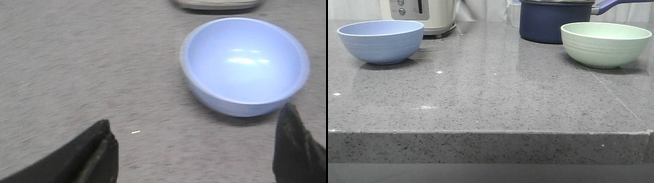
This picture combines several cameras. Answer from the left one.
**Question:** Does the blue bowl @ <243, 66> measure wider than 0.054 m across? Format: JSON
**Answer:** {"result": true}

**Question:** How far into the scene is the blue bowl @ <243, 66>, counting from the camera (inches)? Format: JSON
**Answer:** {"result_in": 15.9}

